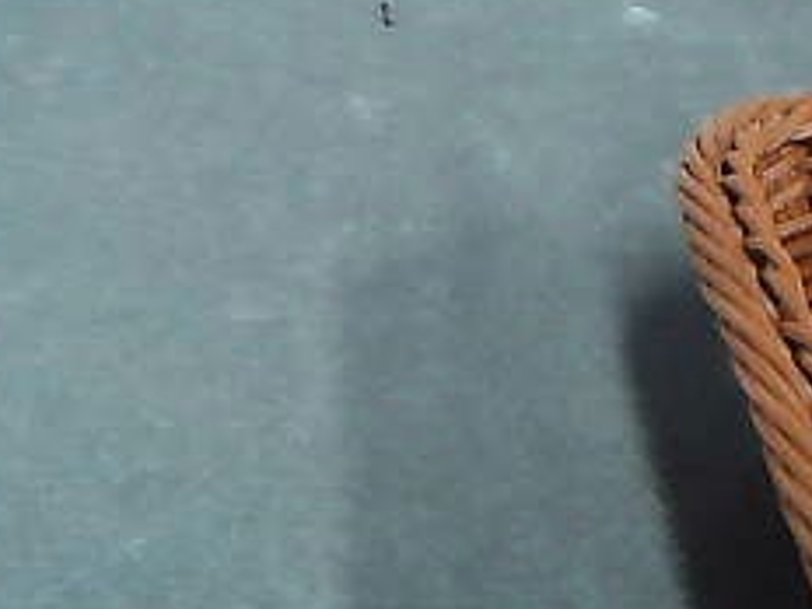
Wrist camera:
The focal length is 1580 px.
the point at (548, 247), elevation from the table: 0 cm
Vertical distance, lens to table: 21 cm
